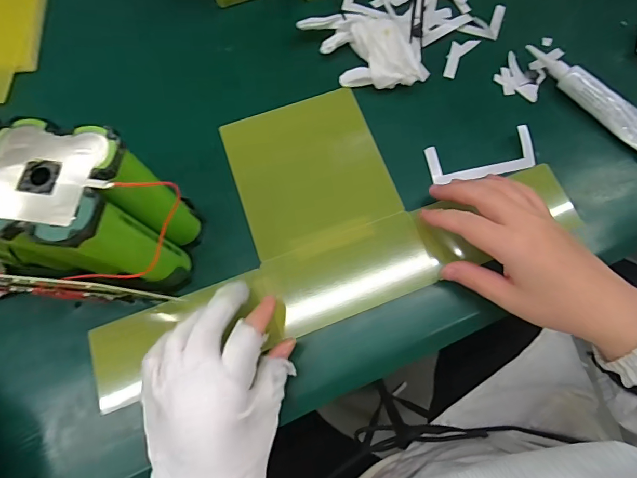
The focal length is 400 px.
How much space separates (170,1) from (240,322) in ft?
1.175

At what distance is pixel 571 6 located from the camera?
39.1 cm

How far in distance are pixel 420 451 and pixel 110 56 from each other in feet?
1.699

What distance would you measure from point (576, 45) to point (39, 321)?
0.546 metres

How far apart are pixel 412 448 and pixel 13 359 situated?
37.0 centimetres

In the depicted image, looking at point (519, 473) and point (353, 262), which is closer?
point (519, 473)

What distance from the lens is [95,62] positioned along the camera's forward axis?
1.349 feet

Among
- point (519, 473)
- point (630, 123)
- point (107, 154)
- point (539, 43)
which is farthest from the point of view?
point (539, 43)

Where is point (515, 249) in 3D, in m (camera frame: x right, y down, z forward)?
(0.137, 0.007, 0.264)

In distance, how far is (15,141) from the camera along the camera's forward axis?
0.747 feet

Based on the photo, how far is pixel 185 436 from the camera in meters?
0.258

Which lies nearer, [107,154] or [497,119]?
[107,154]

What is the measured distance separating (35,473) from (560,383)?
49.1cm

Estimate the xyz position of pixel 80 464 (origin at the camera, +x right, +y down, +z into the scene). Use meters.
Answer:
(-0.164, 0.158, 0.310)

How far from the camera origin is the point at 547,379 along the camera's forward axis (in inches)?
17.55

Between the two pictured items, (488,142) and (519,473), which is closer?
(519,473)

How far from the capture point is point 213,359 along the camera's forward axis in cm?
26.6

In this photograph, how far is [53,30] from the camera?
16.40 inches

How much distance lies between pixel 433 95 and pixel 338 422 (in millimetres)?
707

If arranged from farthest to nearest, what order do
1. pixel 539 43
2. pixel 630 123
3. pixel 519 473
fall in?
pixel 539 43
pixel 630 123
pixel 519 473

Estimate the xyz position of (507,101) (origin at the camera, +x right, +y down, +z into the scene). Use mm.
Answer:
(186, -135, 366)

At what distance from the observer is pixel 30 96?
0.396 metres

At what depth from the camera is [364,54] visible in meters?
0.376
